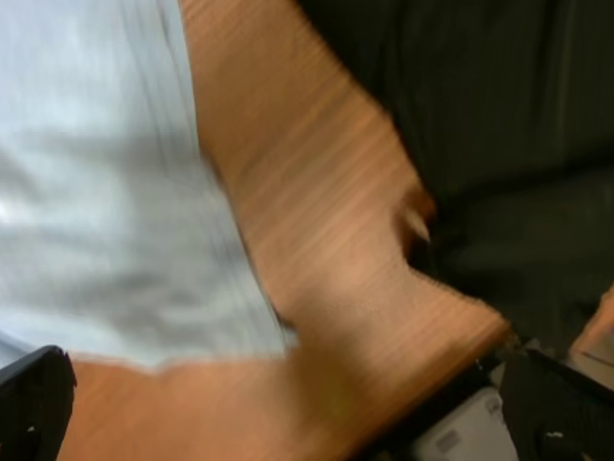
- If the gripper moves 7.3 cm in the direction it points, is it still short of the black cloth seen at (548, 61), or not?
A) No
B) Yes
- B) Yes
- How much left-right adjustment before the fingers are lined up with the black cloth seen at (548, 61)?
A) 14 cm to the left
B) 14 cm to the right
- B) 14 cm to the right
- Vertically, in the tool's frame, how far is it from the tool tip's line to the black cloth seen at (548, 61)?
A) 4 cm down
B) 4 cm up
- B) 4 cm up
